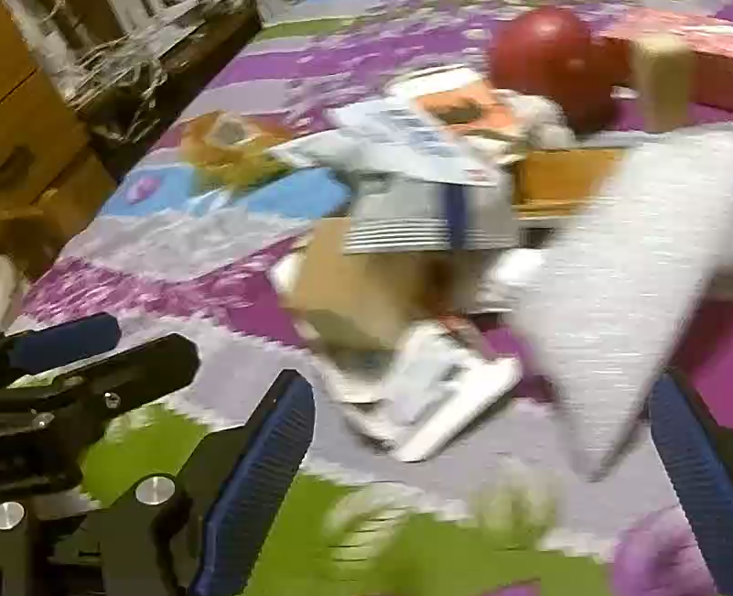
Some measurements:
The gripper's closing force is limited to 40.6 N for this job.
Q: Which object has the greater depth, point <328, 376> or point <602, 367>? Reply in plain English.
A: Between point <328, 376> and point <602, 367>, the one lying at greater depth is point <328, 376>.
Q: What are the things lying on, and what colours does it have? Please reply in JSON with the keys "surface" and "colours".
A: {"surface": "patterned fabric", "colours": ["purple", "green", "grey", "blue"]}
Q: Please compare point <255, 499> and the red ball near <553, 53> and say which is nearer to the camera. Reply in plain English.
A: Out of point <255, 499> and the red ball near <553, 53>, closest to the camera is point <255, 499>.
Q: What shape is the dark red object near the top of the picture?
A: Round, like a ball
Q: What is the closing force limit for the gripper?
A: 40.6 N
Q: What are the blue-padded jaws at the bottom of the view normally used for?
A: They are used for gripping and picking up objects.
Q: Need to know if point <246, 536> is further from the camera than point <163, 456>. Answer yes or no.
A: No
